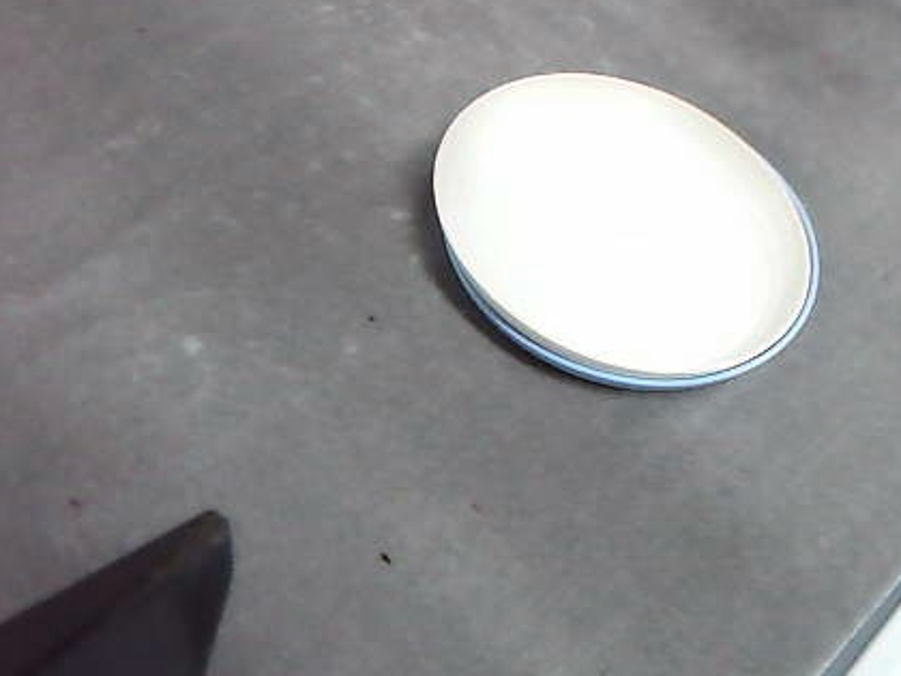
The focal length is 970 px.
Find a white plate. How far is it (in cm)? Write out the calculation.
Position in the image: (625, 226)
Edges: (438, 143), (802, 326)
Span in the image = √((802 - 438)² + (326 - 143)²) = 407 px
True span ≈ 20.6 cm
Distance = focal length × true span / span in the image = 970 × 20.6 / 407 = 49.1 cm
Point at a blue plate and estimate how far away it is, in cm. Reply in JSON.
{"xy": [633, 385], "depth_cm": 45.8}
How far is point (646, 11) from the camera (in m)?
0.671
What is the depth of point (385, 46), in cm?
59.7
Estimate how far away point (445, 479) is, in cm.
42.6
